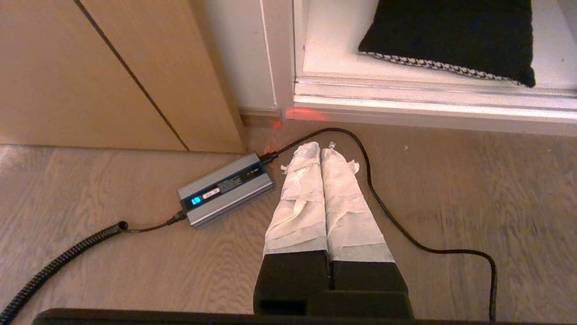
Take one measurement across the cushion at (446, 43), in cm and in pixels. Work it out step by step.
True size: about 44.7 cm
Edge pixels: (360, 43), (532, 43)
Size in pixels = 532 - 360 = 172 px
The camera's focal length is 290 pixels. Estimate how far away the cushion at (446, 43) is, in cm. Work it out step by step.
Distance = focal length * true size / size in pixels = 290 * 44.7 / 172 = 75.4 cm
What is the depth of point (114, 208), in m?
0.799
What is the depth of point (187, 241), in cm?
75.0
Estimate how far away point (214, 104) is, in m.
0.624
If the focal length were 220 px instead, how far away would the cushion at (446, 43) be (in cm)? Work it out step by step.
Distance = focal length * true size / size in pixels = 220 * 44.7 / 172 = 57.2 cm
